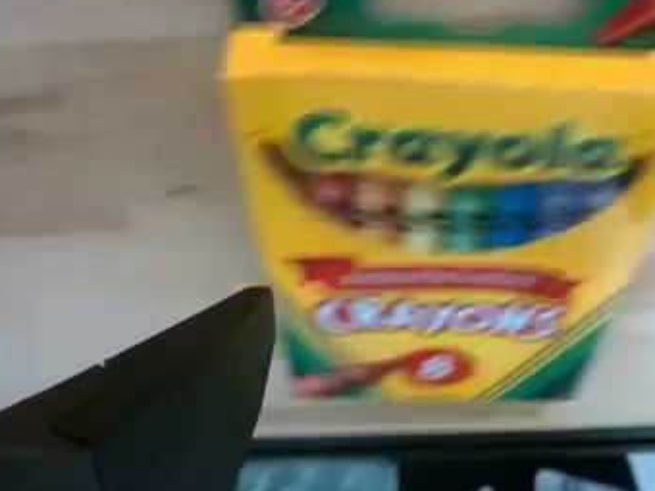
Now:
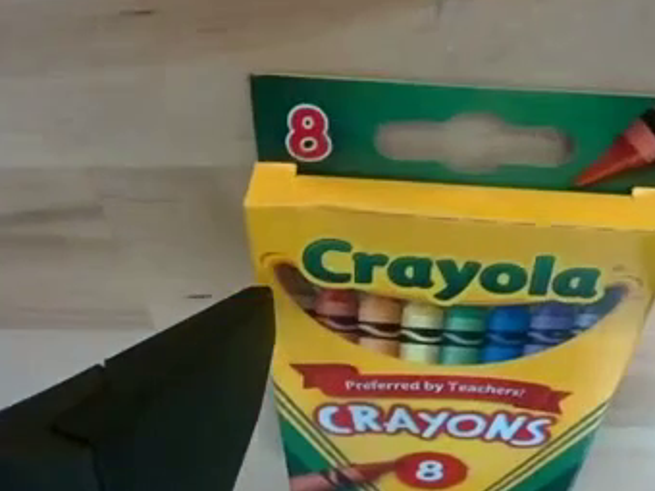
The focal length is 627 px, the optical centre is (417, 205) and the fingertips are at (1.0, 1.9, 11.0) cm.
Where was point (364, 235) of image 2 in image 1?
[358, 108]
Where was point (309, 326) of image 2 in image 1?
[303, 216]
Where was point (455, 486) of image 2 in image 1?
[463, 382]
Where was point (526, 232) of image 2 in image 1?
[539, 100]
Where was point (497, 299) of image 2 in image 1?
[507, 177]
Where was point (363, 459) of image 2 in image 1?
[367, 357]
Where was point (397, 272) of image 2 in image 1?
[398, 149]
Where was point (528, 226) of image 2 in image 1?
[541, 93]
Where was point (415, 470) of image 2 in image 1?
[421, 368]
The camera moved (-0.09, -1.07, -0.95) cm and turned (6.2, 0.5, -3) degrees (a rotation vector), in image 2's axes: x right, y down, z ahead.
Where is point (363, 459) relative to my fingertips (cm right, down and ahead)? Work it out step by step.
In image 1: (367, 357)
Lens distortion: small
Without the rotation = (367, 357) rotated by (-6.2, -0.5, 3) degrees = (350, 428)
Disparity in y = 428 - 459 = -31 px
Pixels from centre = 428 - 205 = 223 px
Depth = (focal length · move down - pixels from centre · move ahead) / disparity = (627 · (-1.07) - 223 · (-0.95)) / (-31) = (-670.89 - (-211.85)) / (-31) = -459.04 / (-31) = 14.8 cm
Right of the camera = (x - centre x) · depth / focal length = (363 - 417) · 14.8 / 627 = -1.3 cm
Down from the camera = (y - centre y) · depth / focal length = (459 - 205) · 14.8 / 627 = 6.0 cm
Offset = (right, down, depth) - fingertips = (-1.3, 6.0, 14.8) - (1.0, 1.9, 11.0) = (-2.3, 4.1, 3.8) cm
Would the fingertips close on that exact spot? no
